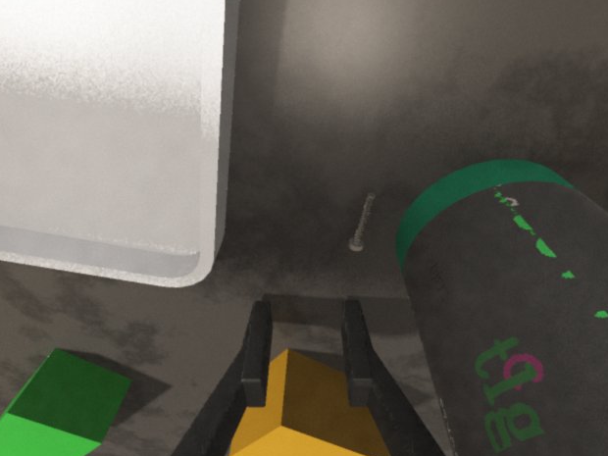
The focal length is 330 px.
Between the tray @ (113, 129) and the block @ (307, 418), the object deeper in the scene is the block.
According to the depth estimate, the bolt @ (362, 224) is 11.7 centimetres from the camera.
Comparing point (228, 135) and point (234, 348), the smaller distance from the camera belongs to point (228, 135).
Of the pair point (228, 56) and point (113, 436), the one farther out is point (113, 436).
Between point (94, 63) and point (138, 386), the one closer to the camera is point (94, 63).
